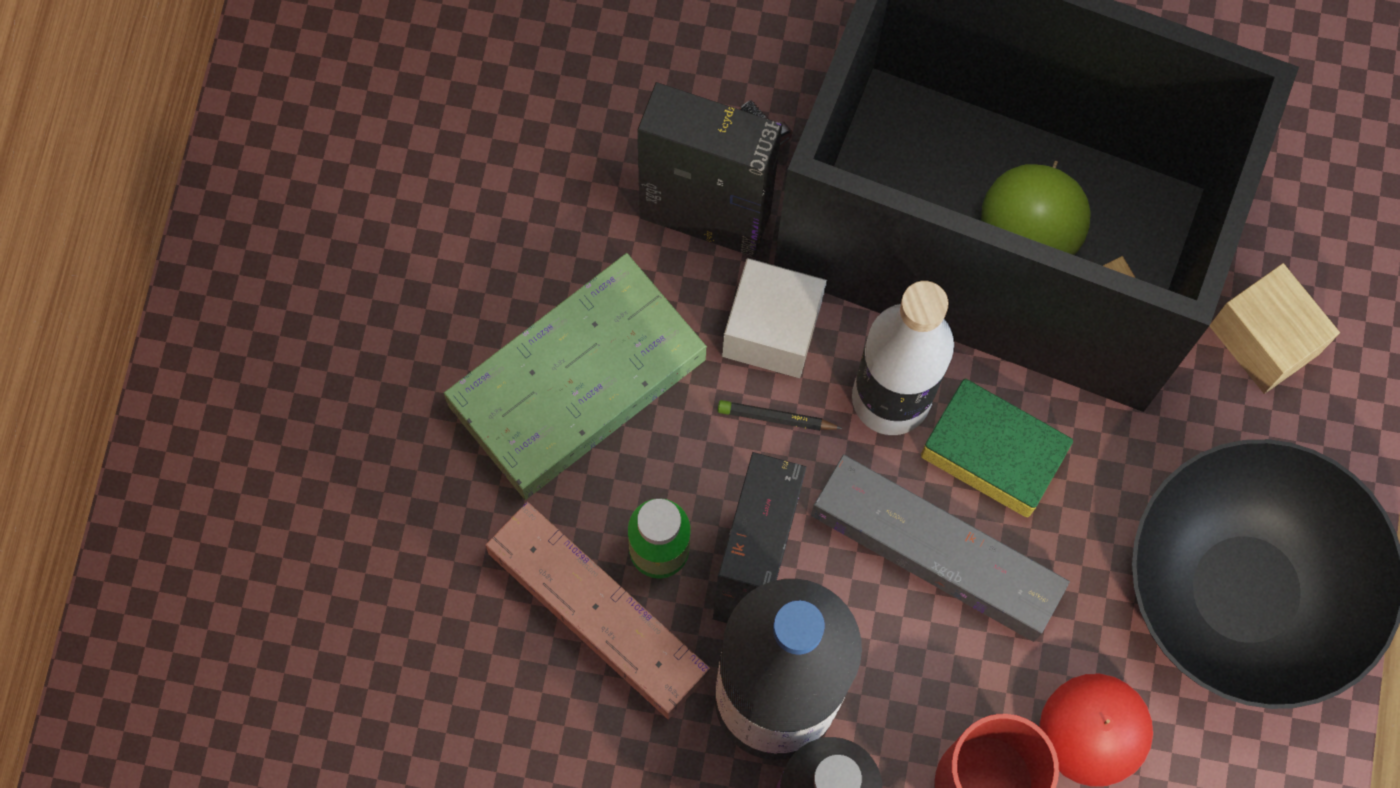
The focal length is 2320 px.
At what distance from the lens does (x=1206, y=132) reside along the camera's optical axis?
1706mm

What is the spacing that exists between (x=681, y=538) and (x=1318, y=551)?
0.476 metres

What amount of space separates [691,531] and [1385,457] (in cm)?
52.6

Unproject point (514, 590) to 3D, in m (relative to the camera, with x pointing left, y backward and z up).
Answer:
(0.137, -1.708, -0.145)

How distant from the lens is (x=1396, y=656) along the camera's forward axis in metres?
2.333

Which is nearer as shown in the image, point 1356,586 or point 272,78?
point 1356,586

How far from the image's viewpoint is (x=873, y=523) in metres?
1.685

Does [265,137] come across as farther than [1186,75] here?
Yes

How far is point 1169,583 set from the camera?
1.705 metres

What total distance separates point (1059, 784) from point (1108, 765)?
68 mm

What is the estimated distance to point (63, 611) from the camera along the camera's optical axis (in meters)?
1.698

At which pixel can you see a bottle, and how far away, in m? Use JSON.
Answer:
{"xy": [904, 361], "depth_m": 1.590}

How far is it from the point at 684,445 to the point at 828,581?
148 millimetres

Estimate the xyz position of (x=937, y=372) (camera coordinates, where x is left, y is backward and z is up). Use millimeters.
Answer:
(-165, -1609, 15)

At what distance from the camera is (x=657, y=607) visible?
1706mm

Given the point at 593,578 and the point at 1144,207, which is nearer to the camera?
the point at 593,578

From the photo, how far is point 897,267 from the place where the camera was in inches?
65.42

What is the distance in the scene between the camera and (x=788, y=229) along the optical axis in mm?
1674
